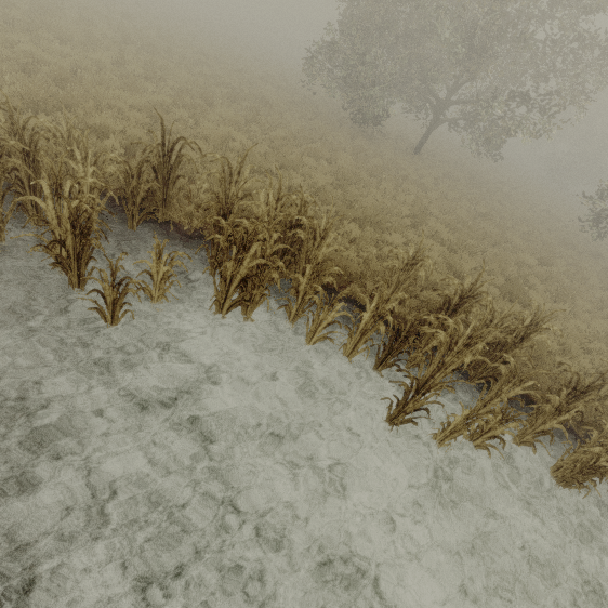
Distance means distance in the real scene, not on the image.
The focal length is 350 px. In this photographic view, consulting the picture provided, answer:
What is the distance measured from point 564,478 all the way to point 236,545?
512 cm

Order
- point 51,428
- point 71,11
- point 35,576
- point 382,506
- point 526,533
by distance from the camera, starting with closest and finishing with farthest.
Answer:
point 35,576, point 51,428, point 382,506, point 526,533, point 71,11

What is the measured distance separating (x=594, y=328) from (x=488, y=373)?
6.76m

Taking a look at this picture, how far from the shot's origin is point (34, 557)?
121 inches

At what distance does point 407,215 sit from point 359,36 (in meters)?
11.2

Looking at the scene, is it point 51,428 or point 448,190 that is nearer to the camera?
point 51,428

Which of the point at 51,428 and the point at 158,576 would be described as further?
the point at 51,428

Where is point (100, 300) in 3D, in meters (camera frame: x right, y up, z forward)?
(-2.98, 0.06, 5.22)

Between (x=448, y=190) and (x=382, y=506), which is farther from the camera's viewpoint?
(x=448, y=190)

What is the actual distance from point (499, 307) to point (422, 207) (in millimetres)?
5477

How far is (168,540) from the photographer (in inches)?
137

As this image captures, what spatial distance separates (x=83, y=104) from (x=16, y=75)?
1736 millimetres

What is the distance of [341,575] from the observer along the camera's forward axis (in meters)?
3.76

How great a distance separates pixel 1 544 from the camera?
3.07 m

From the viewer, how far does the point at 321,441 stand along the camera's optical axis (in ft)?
15.8

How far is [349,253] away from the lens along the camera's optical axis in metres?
8.07

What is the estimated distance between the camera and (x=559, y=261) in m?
14.3

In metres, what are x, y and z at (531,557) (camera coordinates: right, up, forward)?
(3.08, -3.42, 4.60)

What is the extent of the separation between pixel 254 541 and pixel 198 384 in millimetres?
1992

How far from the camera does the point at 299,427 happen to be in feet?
15.9

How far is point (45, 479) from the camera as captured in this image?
3492 millimetres

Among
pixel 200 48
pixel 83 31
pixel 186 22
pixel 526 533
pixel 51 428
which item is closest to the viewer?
pixel 51 428
